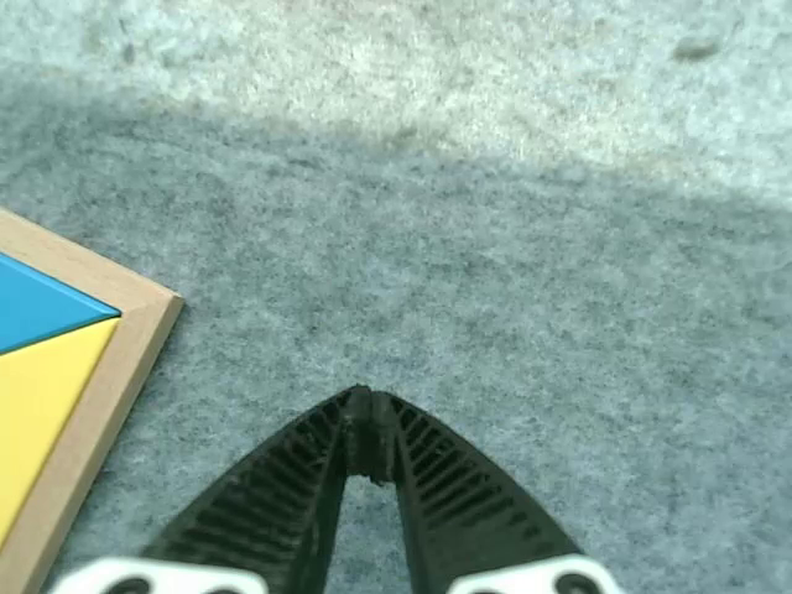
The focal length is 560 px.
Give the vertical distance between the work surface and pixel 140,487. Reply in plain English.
It's 0 inches up.
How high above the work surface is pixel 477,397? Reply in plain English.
Its height is 0 inches.
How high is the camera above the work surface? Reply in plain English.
The camera is at 6 inches.
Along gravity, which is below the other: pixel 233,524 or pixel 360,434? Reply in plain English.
Pixel 360,434 is lower.
